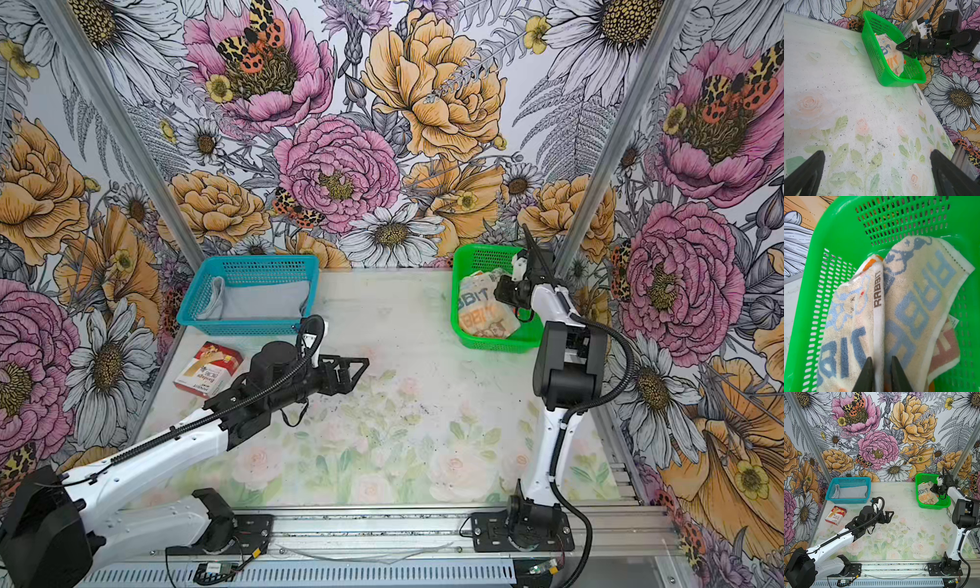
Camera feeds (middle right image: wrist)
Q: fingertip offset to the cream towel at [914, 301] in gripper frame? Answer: The fingertips need to go 0.036 meters right, 0.035 meters up and 0.040 meters forward.
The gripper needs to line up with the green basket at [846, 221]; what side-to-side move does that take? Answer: Probably 0.054 meters left.
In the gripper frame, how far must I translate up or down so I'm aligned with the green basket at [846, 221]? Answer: Jog 0.113 meters up.
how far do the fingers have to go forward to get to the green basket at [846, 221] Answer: About 0.148 meters.
